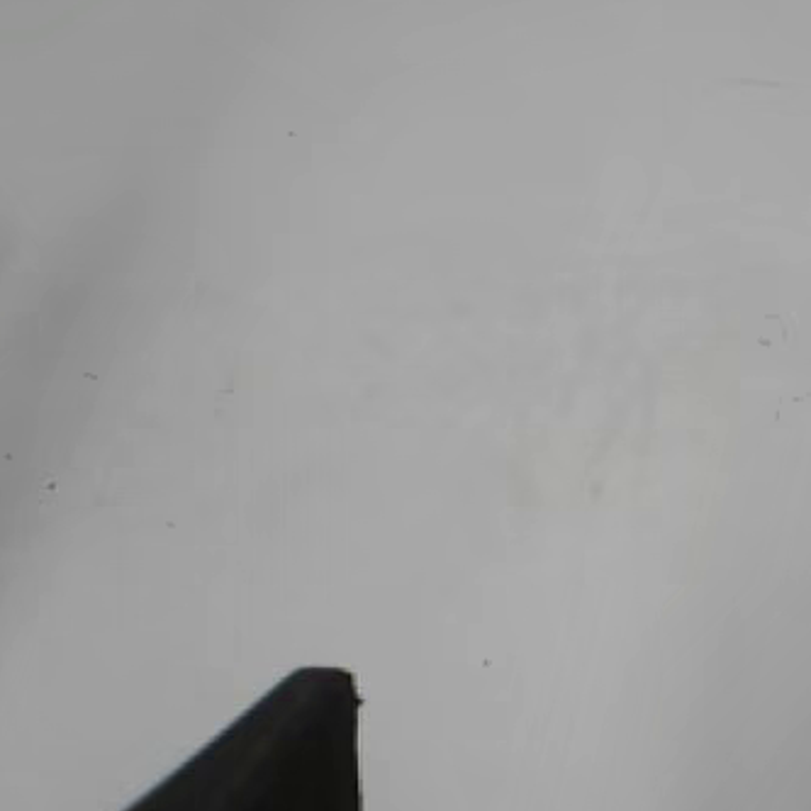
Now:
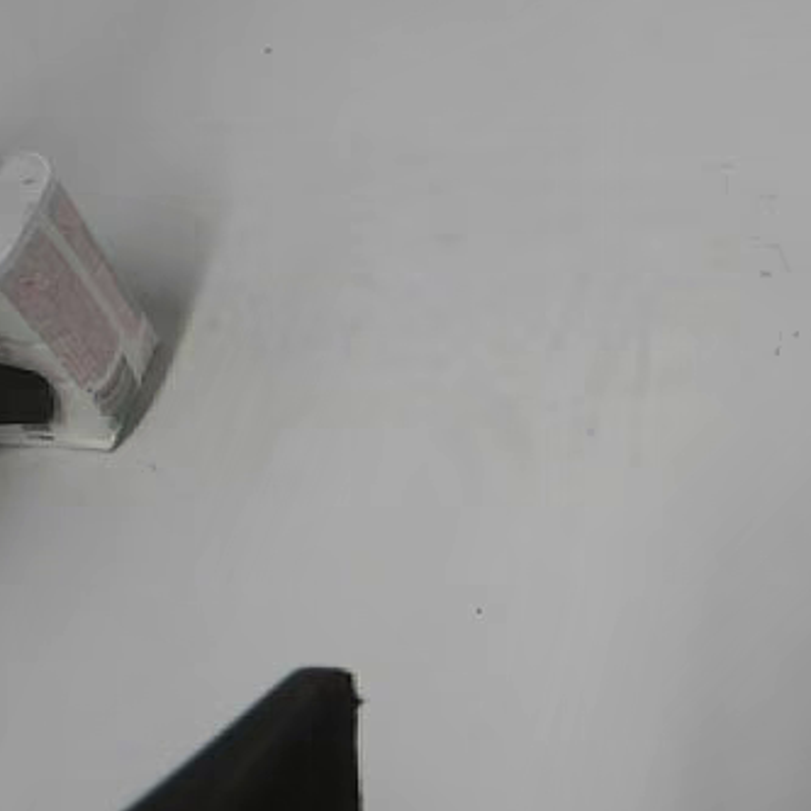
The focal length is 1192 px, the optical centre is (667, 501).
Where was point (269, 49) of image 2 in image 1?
[286, 130]
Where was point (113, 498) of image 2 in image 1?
[124, 551]
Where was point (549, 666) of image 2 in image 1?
[552, 715]
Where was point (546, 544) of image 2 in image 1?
[550, 596]
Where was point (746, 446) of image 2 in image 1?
[746, 503]
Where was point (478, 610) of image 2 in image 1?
[482, 660]
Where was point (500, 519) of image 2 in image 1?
[505, 573]
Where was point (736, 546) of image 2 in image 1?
[736, 599]
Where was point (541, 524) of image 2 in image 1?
[545, 577]
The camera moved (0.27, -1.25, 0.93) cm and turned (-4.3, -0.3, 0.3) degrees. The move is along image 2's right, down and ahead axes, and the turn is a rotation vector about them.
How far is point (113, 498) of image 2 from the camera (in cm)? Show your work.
Same point in image 1: (124, 551)
Lens distortion: small
With the camera's turn undone = (124, 551) rotated by (4.3, 0.3, -0.3) degrees = (132, 464)
Parallax in y = 464 - 498 = -34 px
Pixels from centre = 464 - 501 = -37 px
Depth = (focal length * move down - pixels from centre * move ahead) / parallax = (1192 * (-1.25) - (-37) * 0.93) / (-34) = (-1490 - (-34.41)) / (-34) = -1455.59 / (-34) = 42.8 cm
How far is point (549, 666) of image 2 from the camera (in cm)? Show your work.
Same point in image 1: (552, 715)
Lens distortion: small
With the camera's turn undone = (552, 715) rotated by (4.3, 0.3, -0.3) degrees = (560, 624)
Parallax in y = 624 - 666 = -42 px
Pixels from centre = 624 - 501 = 123 px
Depth = (focal length * move down - pixels from centre * move ahead) / parallax = (1192 * (-1.25) - 123 * 0.93) / (-42) = (-1490 - 114.39) / (-42) = -1604.39 / (-42) = 38.2 cm
